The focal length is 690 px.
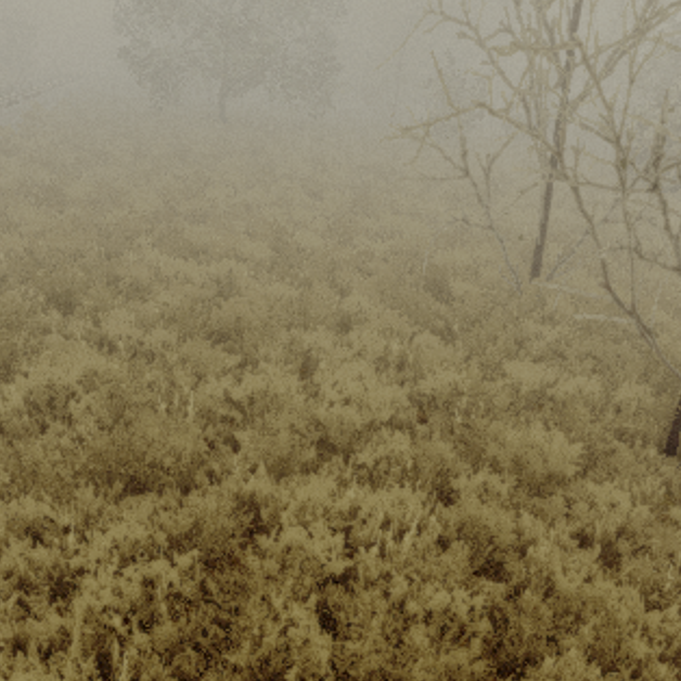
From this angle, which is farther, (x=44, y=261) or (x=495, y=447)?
(x=44, y=261)

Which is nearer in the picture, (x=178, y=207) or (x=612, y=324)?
(x=612, y=324)

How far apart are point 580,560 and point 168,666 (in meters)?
2.92

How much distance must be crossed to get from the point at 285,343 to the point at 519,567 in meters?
4.69

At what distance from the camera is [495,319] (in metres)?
8.56

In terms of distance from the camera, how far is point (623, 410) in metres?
6.89

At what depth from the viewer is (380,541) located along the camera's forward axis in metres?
4.95

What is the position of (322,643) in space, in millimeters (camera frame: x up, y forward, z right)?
(-1622, 3476, -99)

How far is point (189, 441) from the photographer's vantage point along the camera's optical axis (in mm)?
5501

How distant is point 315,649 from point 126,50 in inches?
1335

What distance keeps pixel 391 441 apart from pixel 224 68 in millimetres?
29581

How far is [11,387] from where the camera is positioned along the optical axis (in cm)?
590

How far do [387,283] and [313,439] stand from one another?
4634 mm

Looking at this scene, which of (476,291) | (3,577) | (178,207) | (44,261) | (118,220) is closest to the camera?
(3,577)

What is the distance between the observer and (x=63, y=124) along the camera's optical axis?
84.3 ft

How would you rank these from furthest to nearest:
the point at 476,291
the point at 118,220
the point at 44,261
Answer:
the point at 118,220 → the point at 44,261 → the point at 476,291

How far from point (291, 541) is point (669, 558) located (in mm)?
2689

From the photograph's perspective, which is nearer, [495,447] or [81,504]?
[81,504]

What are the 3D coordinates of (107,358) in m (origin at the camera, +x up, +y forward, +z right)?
(-0.25, 7.43, -2.45)

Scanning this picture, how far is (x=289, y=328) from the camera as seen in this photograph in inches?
367

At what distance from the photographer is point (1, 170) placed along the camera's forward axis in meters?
17.9

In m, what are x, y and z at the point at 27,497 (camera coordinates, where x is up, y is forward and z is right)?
(-1.13, 4.78, -2.21)

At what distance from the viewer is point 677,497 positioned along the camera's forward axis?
225 inches
